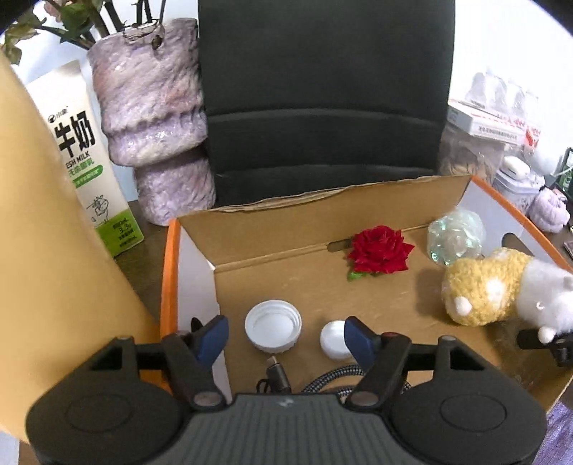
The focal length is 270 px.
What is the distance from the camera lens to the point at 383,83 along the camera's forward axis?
0.674 ft

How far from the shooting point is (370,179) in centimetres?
28.1

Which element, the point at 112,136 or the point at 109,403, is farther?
the point at 112,136

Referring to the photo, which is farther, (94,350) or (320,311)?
(320,311)

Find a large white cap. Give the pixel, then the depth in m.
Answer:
(274, 326), 0.189 m

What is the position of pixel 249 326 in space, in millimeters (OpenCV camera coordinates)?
(-27, 49, 187)

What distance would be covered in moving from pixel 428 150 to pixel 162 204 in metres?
0.313

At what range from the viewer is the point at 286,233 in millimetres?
242

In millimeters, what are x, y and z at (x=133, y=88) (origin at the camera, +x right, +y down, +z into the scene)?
(-140, -155, 175)

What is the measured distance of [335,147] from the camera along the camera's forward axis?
25.5 centimetres

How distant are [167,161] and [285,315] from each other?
199 millimetres

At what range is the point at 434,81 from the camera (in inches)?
7.72

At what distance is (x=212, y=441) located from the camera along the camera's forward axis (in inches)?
1.79

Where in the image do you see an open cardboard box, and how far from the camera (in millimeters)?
[287,215], 229 millimeters

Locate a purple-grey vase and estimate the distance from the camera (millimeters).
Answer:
(154,118), 202 millimeters

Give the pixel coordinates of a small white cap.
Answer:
[335,338]

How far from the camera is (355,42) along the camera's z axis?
0.581 feet

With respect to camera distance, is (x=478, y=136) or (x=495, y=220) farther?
(x=495, y=220)

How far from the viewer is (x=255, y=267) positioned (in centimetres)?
24.8

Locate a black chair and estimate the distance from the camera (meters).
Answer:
[322, 89], 0.213 meters

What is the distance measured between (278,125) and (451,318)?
241 mm

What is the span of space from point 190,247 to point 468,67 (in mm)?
467

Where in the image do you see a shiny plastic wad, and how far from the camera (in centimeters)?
(455, 236), 22.8 centimeters
